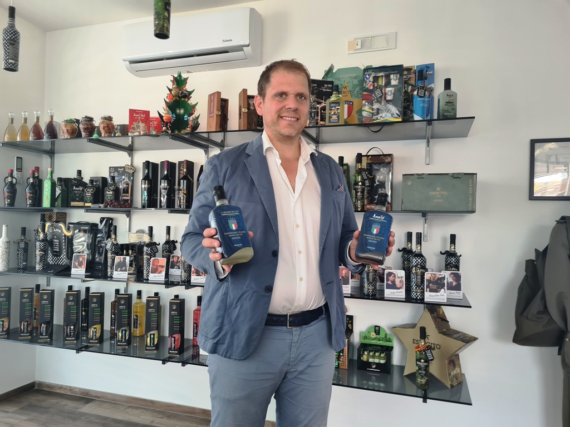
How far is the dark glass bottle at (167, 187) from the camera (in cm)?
249.4
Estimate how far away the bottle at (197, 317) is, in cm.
265.4
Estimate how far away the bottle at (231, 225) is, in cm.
104.5
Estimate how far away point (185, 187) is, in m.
2.407
